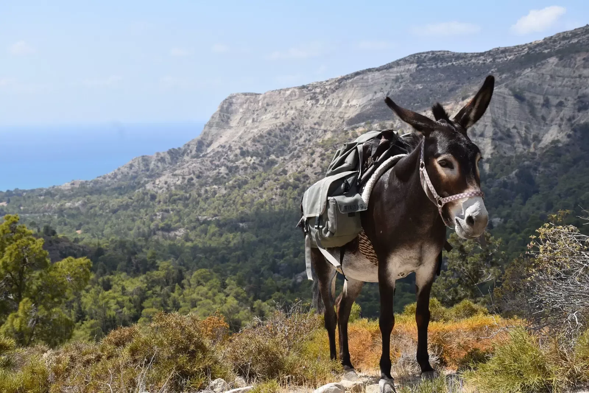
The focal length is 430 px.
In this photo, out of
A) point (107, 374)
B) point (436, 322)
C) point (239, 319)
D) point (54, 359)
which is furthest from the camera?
point (239, 319)

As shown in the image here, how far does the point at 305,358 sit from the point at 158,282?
55549mm

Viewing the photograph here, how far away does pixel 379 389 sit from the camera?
4.13 metres

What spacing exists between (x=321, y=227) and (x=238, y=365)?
196cm

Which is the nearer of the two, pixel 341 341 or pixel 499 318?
pixel 341 341

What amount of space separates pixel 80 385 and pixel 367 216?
341 cm

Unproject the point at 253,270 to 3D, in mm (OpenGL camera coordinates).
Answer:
(-7198, -13040, -74938)

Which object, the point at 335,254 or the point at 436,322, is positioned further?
the point at 436,322

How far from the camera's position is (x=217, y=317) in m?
13.1

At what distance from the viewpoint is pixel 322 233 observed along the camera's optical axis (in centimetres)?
442

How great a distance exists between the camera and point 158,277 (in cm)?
5734

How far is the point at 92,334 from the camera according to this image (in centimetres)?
3434

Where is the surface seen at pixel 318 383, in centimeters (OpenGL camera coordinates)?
(25, -190, -434)

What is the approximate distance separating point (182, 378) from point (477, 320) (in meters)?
4.44

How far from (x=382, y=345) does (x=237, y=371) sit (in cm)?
182

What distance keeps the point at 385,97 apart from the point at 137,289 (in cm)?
5207

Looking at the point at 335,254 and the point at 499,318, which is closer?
the point at 335,254

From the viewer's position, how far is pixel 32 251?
17312 millimetres

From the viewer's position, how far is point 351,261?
4582 millimetres

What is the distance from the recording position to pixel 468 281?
22.9m

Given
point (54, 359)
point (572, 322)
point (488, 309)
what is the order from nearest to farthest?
1. point (572, 322)
2. point (54, 359)
3. point (488, 309)

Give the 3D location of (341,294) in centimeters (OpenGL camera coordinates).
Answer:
(59, -123, -537)

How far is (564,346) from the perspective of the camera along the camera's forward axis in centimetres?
344
